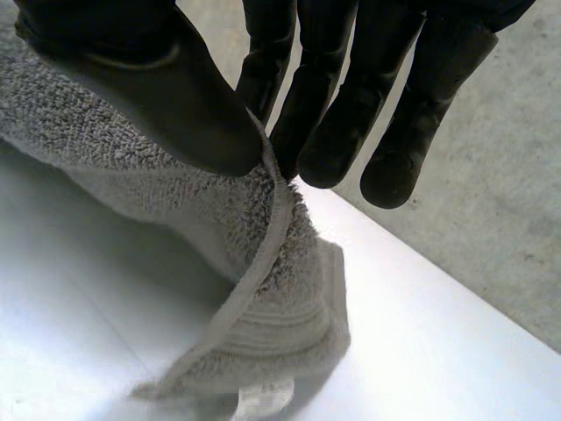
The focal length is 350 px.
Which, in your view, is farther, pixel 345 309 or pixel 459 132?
pixel 459 132

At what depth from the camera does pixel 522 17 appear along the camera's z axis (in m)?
0.516

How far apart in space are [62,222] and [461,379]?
44.3 centimetres

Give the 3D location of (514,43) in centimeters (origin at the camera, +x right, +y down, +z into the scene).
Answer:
(36.5, -25.3, 52.7)

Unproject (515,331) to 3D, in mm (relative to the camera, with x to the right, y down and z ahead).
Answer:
(392, 203, 562)

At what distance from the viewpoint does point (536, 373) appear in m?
0.477

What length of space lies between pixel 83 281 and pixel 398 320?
35.4 cm

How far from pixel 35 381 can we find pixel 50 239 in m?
0.119

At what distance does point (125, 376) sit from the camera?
0.747ft

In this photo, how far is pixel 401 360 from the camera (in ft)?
1.206

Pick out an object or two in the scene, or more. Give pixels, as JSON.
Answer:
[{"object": "small pale tag", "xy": [264, 400]}]

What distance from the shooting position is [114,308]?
26.1 centimetres

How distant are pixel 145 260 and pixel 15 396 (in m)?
0.133

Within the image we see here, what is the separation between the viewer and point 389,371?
345mm

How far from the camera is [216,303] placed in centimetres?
30.7

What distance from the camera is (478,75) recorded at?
1.832 ft

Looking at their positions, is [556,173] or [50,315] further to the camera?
[556,173]

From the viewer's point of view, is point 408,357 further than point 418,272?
No
